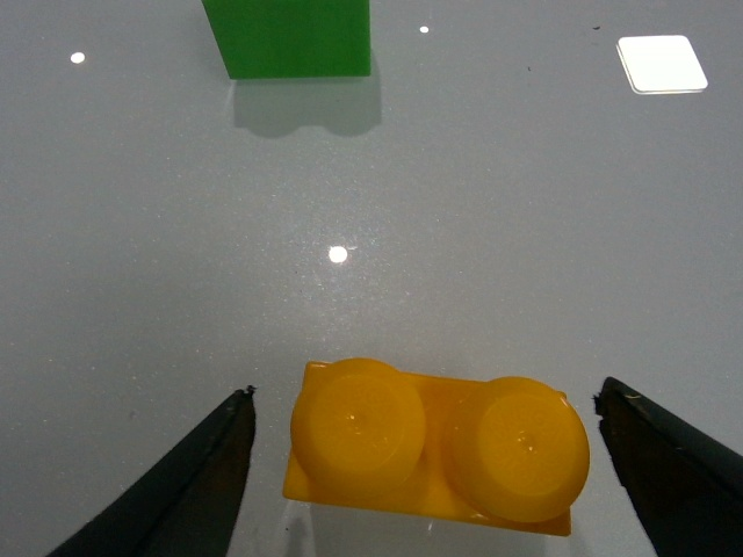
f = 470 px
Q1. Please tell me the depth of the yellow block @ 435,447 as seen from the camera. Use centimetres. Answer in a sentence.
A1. The yellow block @ 435,447 appears at a camera distance of 9.7 centimetres.

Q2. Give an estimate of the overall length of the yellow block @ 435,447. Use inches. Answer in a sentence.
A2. Measured along its longest side, the yellow block @ 435,447 is about 2.3 inches.

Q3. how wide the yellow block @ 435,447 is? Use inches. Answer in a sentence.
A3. Measured across, the yellow block @ 435,447 comes to 1.1 inches.

